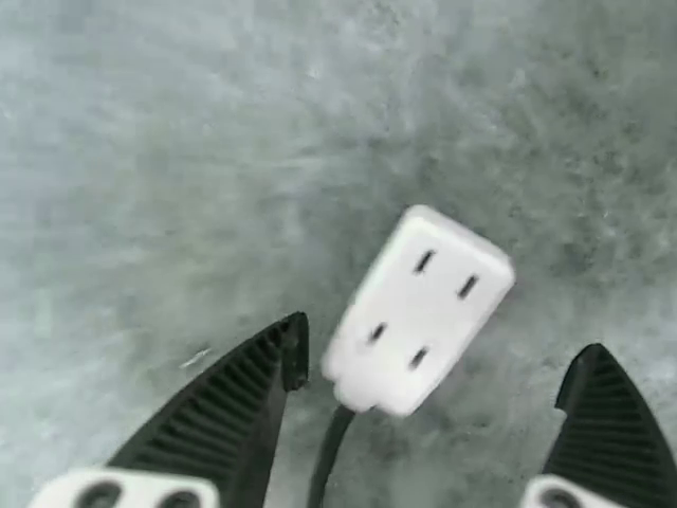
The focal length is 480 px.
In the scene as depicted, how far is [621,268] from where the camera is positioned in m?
0.128

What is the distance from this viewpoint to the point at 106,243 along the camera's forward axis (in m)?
0.150

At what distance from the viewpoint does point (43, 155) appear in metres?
0.143

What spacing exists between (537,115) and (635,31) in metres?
0.027

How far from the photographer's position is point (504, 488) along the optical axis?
0.513 feet

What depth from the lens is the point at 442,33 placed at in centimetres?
11.4

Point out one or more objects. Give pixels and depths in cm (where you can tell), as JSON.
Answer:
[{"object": "black cord", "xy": [323, 467]}, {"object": "grey mat", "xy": [160, 128], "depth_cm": 13.4}, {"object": "white outlet socket", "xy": [418, 307], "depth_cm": 12.1}]

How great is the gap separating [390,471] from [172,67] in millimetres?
142

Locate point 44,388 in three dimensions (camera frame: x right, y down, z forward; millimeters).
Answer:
(-110, 49, 173)

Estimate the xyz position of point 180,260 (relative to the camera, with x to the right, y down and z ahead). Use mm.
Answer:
(-52, 2, 148)

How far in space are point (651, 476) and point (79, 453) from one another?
0.186 metres

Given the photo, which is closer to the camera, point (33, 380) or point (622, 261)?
point (622, 261)

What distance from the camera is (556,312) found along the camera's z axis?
134mm

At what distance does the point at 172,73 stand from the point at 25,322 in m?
0.103

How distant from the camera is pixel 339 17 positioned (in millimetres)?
116

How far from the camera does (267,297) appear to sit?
0.147 meters

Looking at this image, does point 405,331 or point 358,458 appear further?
point 358,458

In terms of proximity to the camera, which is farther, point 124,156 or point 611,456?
point 124,156
